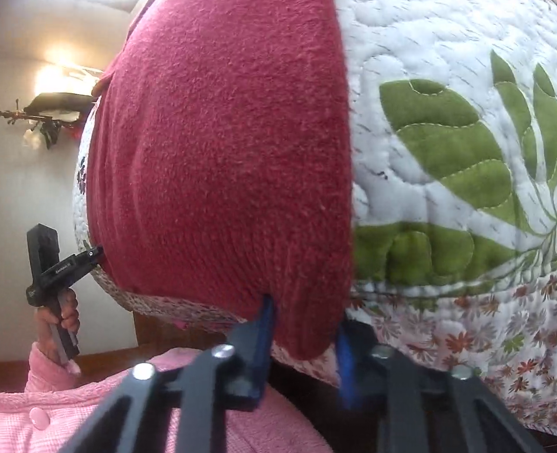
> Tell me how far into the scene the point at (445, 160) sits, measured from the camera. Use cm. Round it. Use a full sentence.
From where the picture was taken, the point at (445, 160) is about 7 cm away.
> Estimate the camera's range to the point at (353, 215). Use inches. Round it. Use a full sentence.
The camera is separated from the point at (353, 215) by 3 in.
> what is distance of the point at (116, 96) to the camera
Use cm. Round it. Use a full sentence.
The range from the camera to the point at (116, 96) is 19 cm.
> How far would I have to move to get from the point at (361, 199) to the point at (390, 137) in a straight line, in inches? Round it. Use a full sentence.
The distance of the point at (361, 199) from the point at (390, 137) is about 1 in.
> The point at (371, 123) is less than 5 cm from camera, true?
No.
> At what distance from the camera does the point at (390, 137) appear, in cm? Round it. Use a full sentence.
The point at (390, 137) sits 8 cm from the camera.
